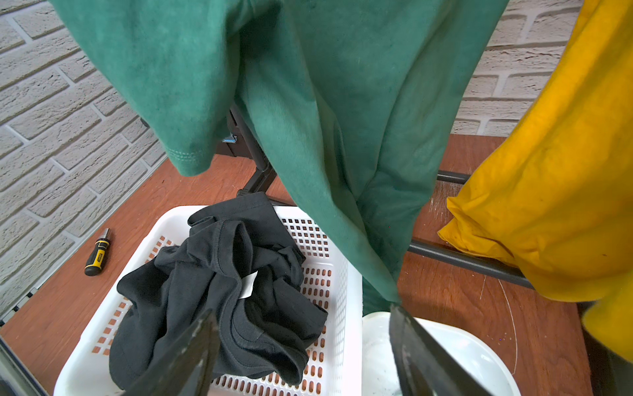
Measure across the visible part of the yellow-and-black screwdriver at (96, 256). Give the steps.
True size ≈ 10.6 cm
Opposite edges: (91, 275), (105, 229)
Apparent size = √((105 - 91)² + (275 - 229)²) = 48 px
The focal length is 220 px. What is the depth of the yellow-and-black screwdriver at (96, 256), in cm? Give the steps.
Depth = focal length · true size / apparent size = 220 · 10.6 / 48 = 48.6 cm
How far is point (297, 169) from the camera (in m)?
0.156
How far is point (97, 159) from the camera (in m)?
0.636
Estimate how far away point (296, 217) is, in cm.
34.2
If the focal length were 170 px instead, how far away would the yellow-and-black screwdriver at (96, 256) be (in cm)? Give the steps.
Depth = focal length · true size / apparent size = 170 · 10.6 / 48 = 37.5 cm
